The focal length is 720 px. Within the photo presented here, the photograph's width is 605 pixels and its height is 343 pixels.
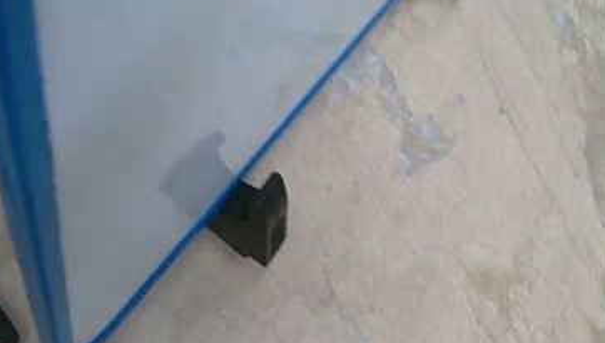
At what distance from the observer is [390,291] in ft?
0.831

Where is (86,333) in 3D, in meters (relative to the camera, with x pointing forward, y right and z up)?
(0.157, -0.049, -0.037)

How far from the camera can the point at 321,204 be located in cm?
24.8

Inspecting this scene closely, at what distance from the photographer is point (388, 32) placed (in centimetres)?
28.6

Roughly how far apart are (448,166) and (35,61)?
0.756 feet

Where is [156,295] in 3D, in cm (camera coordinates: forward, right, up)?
(20.8, -4.4, -3.7)

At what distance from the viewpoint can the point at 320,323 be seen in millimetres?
235

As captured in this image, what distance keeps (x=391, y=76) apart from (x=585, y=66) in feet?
0.382

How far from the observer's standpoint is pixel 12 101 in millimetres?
70

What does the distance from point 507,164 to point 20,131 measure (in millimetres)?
253

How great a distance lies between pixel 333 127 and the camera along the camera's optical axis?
0.260 m

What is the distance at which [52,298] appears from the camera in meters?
0.120

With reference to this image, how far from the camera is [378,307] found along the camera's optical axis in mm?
249

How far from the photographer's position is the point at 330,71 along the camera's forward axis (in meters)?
0.259

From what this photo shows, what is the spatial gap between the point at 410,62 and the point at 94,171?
0.668 ft

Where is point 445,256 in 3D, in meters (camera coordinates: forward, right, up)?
(0.271, 0.053, -0.032)

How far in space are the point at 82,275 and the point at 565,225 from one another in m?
0.237

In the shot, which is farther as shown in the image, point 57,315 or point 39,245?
point 57,315

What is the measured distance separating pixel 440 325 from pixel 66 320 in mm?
161
